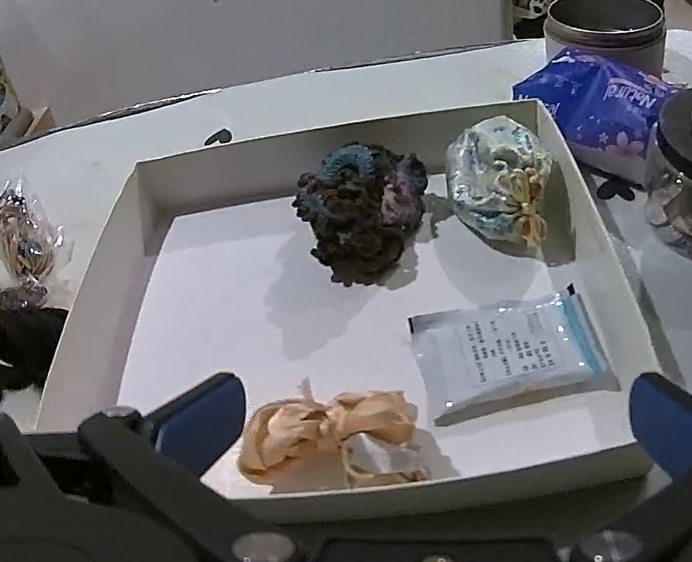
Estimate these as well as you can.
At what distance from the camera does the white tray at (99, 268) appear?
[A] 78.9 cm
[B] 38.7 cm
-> [B] 38.7 cm
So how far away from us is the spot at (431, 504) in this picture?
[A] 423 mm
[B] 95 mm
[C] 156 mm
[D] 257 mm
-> [D] 257 mm
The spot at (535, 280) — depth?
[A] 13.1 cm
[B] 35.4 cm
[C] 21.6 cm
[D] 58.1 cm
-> [B] 35.4 cm
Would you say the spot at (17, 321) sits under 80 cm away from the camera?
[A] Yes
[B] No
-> [A] Yes
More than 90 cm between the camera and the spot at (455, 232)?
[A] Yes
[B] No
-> [B] No
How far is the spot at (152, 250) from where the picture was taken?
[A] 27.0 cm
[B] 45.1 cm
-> [B] 45.1 cm
